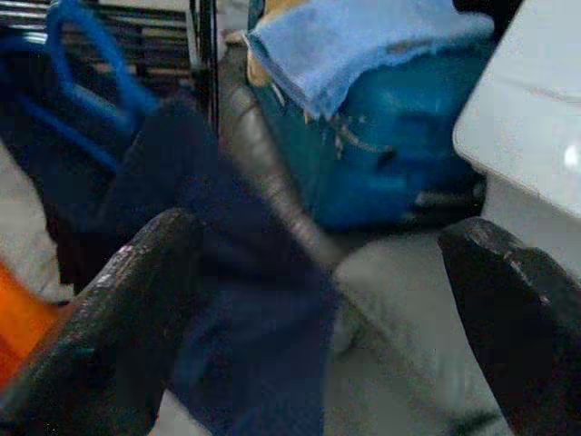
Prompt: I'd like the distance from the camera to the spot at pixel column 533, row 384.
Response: 2.6 inches.

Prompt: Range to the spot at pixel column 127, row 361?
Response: 2.5 inches.

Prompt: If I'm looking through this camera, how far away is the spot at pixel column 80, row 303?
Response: 2.5 inches.

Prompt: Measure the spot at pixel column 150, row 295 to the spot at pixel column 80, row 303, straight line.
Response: 0.4 inches.

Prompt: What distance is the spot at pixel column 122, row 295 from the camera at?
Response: 2.5 inches.

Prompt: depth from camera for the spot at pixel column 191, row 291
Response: 3.7 inches.

